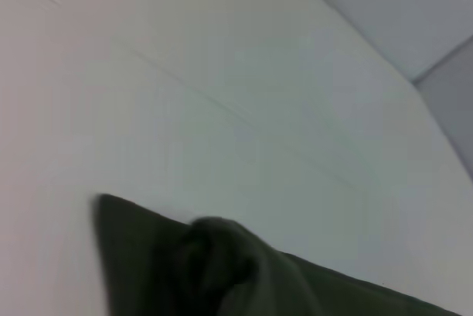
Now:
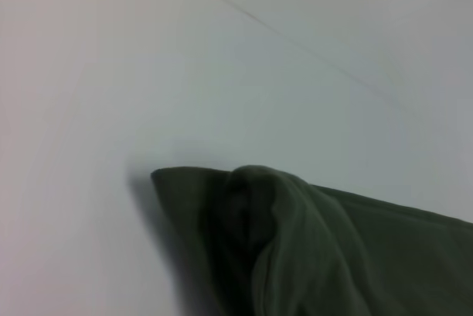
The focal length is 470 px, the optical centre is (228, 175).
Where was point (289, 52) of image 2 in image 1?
[248, 134]
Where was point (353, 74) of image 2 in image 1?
[306, 157]
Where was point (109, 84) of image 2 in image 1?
[83, 154]
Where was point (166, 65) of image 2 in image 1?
[137, 139]
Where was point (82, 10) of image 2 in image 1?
[62, 87]
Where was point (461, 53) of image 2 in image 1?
[400, 145]
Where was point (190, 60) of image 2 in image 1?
[159, 135]
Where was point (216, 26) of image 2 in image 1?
[183, 108]
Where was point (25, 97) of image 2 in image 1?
[3, 161]
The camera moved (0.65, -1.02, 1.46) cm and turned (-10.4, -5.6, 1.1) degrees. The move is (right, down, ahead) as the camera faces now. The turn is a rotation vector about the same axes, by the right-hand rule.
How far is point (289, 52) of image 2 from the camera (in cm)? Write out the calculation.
Match in image 1: (248, 134)
Lens distortion: small
Corrected for the turn = (248, 134) rotated by (10.4, 5.6, -1.1) degrees = (294, 44)
Shift in y = 44 - 52 = -8 px, too small to triangulate
Depth by eye ≈ 35.3 cm
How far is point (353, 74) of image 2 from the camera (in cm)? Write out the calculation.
Match in image 1: (306, 157)
Lens distortion: small
Corrected for the turn = (306, 157) rotated by (10.4, 5.6, -1.1) degrees = (356, 67)
Shift in y = 67 - 74 = -7 px, too small to triangulate
Depth by eye ≈ 40.8 cm
